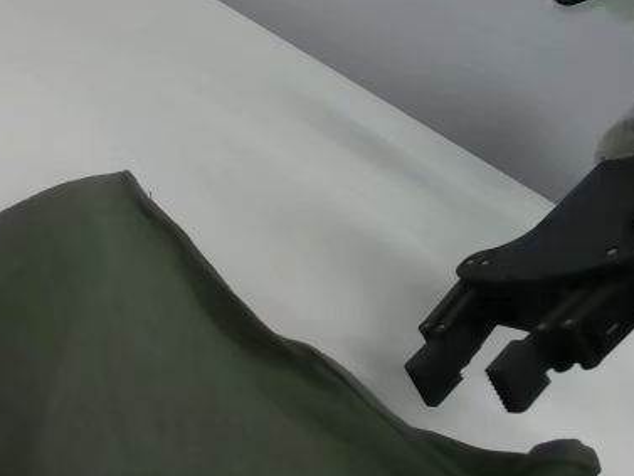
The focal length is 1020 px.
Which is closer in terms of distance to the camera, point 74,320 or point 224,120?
point 74,320

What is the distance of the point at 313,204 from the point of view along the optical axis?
0.55 metres

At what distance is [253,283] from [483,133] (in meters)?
0.38

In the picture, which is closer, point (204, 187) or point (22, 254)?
point (22, 254)

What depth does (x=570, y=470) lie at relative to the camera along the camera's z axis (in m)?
0.38

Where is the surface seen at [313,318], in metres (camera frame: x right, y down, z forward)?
(-0.002, 0.036, 0.457)

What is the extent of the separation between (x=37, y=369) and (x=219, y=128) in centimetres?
30.6

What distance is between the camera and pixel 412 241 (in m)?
0.58

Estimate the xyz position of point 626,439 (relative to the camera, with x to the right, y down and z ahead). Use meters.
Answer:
(0.149, 0.097, 0.518)

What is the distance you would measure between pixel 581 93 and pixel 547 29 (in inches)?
2.11

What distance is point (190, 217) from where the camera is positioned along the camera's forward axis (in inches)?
18.56

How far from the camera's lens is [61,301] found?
0.30 m

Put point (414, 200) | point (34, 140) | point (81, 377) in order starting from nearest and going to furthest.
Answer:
1. point (81, 377)
2. point (34, 140)
3. point (414, 200)

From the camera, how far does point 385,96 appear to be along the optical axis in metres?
0.79

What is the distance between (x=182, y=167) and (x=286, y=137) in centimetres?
11.4

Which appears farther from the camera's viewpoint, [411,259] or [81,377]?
[411,259]

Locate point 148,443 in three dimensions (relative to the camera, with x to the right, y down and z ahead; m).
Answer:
(-0.047, 0.058, 0.289)

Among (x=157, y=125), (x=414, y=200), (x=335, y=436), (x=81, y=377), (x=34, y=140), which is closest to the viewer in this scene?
(x=81, y=377)

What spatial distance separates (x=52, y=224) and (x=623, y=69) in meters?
0.54

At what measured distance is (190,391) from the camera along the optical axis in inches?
12.57

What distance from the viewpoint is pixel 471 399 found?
472 millimetres

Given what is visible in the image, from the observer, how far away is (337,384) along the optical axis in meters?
0.38

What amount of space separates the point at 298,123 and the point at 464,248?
4.98 inches
